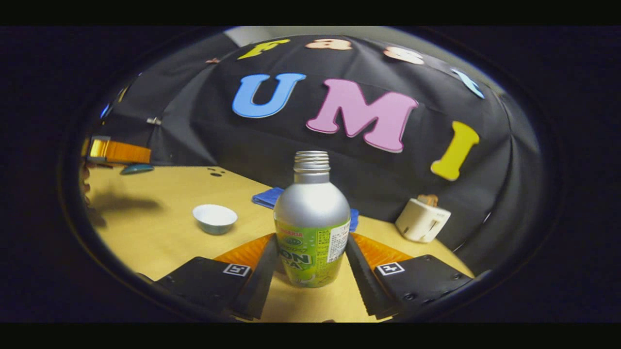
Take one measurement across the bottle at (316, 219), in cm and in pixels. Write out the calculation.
Physical size ≈ 6.3 cm
Edge pixels: (274, 219), (350, 219)
Size in pixels = 350 - 274 = 76 px
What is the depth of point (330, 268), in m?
0.12
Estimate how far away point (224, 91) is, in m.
0.42
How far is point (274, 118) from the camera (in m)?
0.52
